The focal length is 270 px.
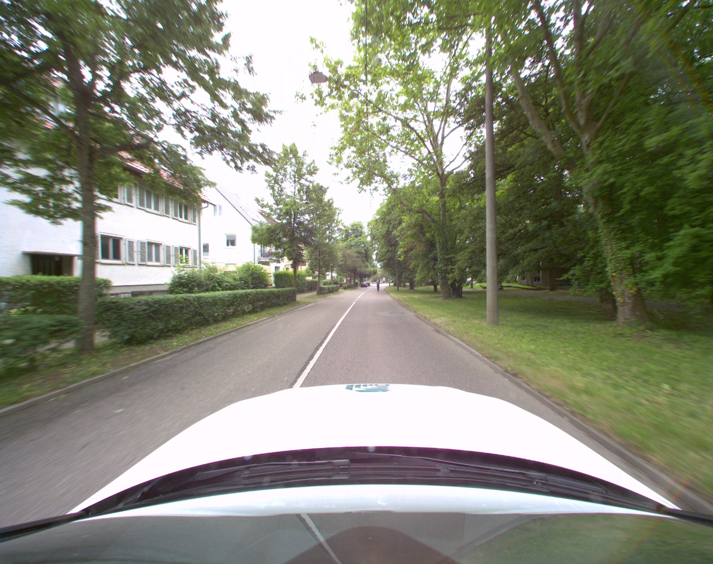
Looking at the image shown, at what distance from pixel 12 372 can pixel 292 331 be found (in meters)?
5.46

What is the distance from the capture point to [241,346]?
680 cm

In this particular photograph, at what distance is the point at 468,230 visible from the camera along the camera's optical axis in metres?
11.3

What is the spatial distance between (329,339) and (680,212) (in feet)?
28.5

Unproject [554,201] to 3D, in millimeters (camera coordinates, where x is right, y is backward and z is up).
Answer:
(6431, -8603, 2575)

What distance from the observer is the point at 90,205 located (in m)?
6.43

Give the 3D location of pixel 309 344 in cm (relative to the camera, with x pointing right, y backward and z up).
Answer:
(-118, -691, -154)

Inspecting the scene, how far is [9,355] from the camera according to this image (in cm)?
398

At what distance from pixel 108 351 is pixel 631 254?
13.4m

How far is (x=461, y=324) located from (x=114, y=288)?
11.3m

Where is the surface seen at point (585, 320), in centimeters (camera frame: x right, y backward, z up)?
(775, -898, -128)

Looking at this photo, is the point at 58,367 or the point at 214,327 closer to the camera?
the point at 58,367

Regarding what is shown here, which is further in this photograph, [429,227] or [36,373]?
[429,227]

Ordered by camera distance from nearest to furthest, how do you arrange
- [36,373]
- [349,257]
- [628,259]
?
1. [36,373]
2. [628,259]
3. [349,257]

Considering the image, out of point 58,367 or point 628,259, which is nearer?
point 58,367

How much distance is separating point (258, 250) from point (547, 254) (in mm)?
24737

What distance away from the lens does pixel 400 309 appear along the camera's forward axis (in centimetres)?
1497

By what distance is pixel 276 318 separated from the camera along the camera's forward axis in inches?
479

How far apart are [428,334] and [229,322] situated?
6.96m

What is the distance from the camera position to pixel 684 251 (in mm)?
5933

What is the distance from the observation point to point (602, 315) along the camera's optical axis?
9607mm

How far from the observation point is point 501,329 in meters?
7.38

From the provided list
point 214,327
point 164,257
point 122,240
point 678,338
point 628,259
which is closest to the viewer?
point 678,338
